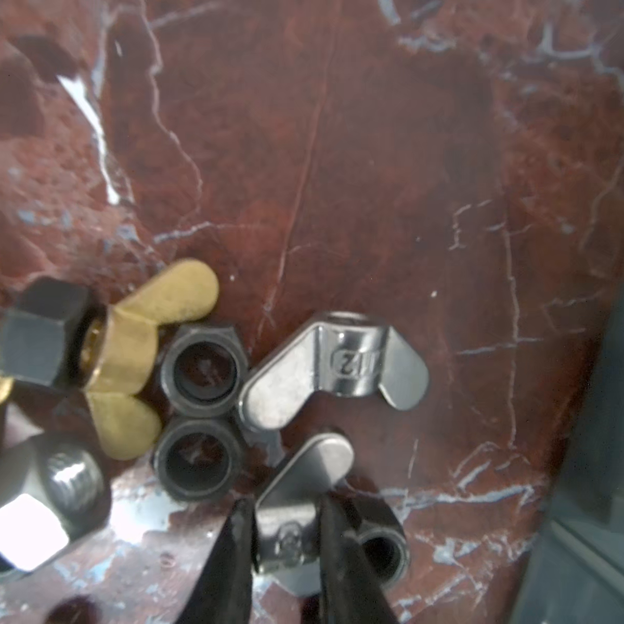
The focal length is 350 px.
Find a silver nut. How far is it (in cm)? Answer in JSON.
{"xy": [206, 362], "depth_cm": 9.3}
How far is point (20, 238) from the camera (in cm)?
8.2
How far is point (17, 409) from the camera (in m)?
0.087
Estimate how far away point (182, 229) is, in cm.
8.8
